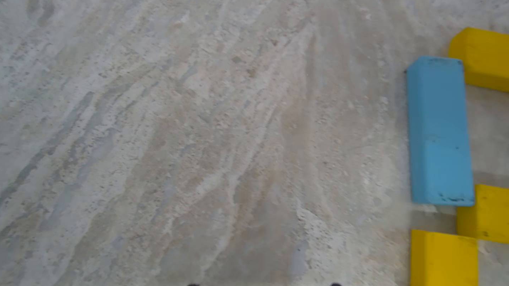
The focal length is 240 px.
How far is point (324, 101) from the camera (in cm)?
16.0
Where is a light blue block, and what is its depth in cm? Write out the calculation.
Pixel: (441, 175)
Opposite edges: (434, 57), (443, 204)
Span in pixels = sqrt((443 - 434)^2 + (204 - 57)^2) = 147 px
Actual span: about 8.6 cm
Distance from the camera = focal length * actual span / span in pixels = 240 * 8.6 / 147 = 14.0 cm
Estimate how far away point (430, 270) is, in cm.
13.1
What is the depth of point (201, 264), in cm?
14.1
